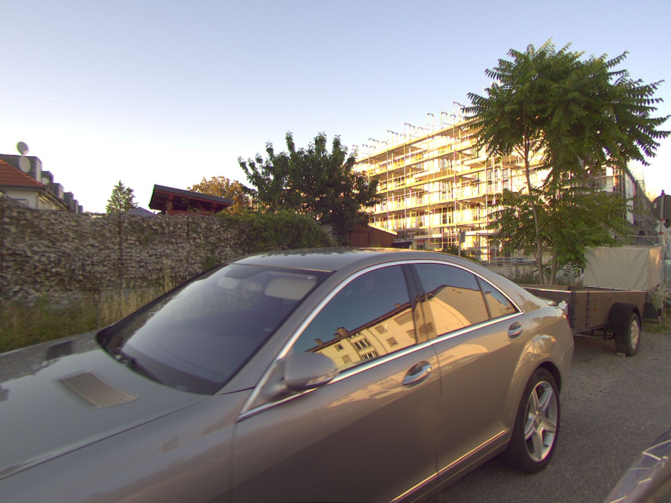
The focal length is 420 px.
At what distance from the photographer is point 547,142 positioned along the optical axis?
998 centimetres

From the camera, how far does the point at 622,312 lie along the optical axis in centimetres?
623

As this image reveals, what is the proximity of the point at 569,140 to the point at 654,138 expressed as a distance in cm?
232

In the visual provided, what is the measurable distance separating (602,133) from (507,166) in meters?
22.7

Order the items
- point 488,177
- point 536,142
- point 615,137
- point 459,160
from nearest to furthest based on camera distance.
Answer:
point 615,137 < point 536,142 < point 488,177 < point 459,160

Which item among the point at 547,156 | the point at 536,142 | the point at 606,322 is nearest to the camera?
the point at 606,322

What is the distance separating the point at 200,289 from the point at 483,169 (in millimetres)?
33706

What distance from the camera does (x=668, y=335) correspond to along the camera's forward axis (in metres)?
7.60

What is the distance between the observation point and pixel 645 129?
1013 cm

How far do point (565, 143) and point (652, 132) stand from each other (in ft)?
7.41

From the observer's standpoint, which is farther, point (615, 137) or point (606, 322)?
point (615, 137)

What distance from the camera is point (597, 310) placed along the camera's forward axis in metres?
5.80

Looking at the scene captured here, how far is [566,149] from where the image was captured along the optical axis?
32.0ft

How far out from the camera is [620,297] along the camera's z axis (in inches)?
254

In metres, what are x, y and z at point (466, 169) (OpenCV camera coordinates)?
(10.57, -6.36, 34.03)

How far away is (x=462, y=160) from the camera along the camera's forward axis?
126ft

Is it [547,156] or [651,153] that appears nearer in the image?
[651,153]

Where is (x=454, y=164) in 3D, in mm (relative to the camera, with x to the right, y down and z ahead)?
(11040, -7743, 39114)

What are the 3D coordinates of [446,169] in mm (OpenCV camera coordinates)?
(9959, -7127, 37838)

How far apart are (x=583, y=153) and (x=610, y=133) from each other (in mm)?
1826

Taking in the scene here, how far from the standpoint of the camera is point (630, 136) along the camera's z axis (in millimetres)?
9649

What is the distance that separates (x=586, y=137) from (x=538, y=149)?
1.04 m

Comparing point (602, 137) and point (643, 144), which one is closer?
point (602, 137)
